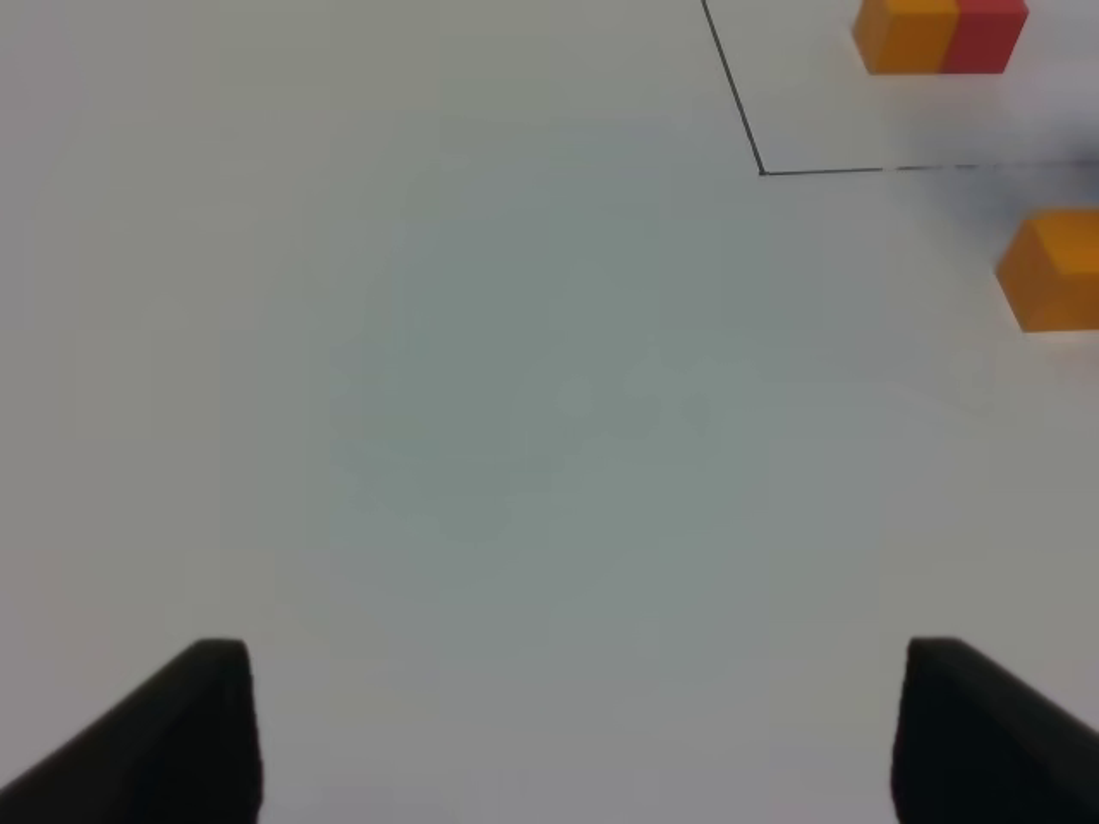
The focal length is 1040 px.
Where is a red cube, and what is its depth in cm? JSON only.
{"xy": [989, 24], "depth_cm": 55.4}
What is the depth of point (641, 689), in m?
0.354
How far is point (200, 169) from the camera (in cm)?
51.2
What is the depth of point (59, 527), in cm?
38.7
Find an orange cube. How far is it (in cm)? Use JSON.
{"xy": [1048, 273], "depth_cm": 43.9}
